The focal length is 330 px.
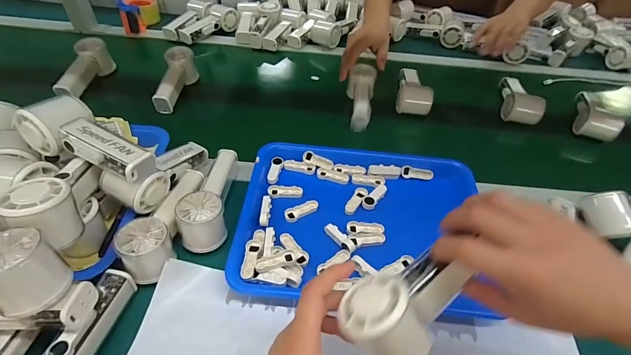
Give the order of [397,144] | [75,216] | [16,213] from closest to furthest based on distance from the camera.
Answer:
[16,213] → [75,216] → [397,144]

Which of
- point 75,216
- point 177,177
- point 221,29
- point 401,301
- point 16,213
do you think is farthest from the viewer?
point 221,29

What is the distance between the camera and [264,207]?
45.2 cm

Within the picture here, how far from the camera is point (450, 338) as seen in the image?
1.197 feet

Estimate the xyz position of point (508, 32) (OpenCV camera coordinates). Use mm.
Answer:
(399, -300, 678)

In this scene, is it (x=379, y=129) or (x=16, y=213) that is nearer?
(x=16, y=213)

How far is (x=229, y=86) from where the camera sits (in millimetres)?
1083

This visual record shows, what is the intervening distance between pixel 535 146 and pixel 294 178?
1.885ft

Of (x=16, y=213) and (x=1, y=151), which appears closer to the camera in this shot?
(x=16, y=213)

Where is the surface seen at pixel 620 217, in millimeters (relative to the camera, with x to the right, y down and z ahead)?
(408, 54, 438)

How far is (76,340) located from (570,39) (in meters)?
1.18

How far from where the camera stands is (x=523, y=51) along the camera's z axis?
80.8cm

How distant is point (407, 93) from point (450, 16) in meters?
0.43

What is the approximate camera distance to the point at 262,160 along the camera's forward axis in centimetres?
50.3

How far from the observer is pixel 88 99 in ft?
2.10

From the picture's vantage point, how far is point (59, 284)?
300 mm

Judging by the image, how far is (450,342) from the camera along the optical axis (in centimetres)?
36.1

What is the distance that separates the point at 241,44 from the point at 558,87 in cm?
75.8

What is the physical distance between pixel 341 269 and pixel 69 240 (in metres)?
0.28

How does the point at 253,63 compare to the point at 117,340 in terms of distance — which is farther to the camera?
the point at 253,63

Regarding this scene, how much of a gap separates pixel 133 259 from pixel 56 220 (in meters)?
0.08

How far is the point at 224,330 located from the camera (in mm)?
359

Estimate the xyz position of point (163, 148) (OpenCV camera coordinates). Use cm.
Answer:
(-22.9, -4.4, 49.3)
